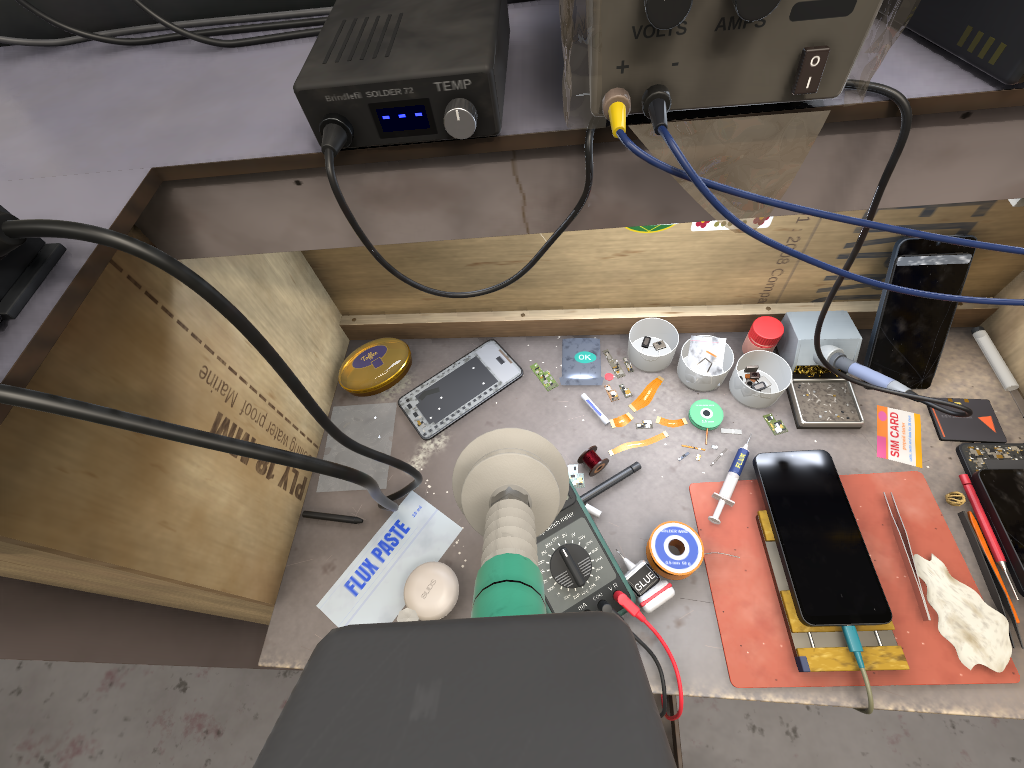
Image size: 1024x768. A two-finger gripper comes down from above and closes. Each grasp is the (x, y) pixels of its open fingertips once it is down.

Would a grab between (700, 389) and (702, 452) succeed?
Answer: No

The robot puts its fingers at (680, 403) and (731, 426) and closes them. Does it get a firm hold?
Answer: Yes

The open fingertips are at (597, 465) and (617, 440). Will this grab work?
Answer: No

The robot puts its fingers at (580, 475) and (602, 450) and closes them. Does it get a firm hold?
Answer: Yes

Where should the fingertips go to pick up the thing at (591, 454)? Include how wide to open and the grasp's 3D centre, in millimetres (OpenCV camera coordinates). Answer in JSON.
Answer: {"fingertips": [[576, 476], [608, 452]], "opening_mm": 46, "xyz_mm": [90, 90, 545]}

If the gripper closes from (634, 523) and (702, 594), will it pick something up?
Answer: Yes

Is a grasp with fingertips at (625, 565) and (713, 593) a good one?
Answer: No

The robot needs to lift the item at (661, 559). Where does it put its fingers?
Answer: [[642, 528], [704, 578]]

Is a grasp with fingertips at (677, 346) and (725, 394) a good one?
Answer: Yes

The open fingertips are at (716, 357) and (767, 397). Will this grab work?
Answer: No

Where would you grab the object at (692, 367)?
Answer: [[675, 360], [731, 378]]

